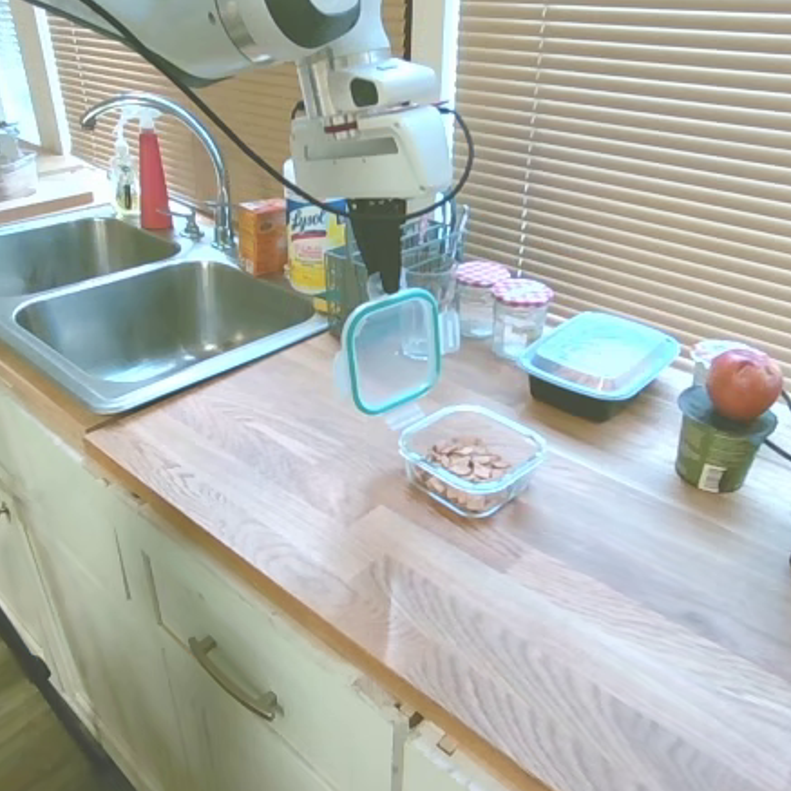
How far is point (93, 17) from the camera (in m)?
0.51
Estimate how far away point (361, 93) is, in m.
0.59
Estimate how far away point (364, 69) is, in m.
0.60
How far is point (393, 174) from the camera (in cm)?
62.5
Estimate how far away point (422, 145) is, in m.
0.59
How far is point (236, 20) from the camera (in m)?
0.53
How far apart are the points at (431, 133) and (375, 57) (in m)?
0.09
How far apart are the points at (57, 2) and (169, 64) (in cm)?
11.5
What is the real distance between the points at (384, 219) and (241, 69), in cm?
18.3
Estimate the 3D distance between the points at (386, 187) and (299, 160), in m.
0.13
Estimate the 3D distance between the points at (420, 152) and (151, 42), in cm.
23.2
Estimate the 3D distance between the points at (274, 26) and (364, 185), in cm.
17.5
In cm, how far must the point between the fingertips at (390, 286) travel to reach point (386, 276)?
2.2
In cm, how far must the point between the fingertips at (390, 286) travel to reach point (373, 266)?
2.7
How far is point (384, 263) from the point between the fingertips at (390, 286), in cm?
3.3
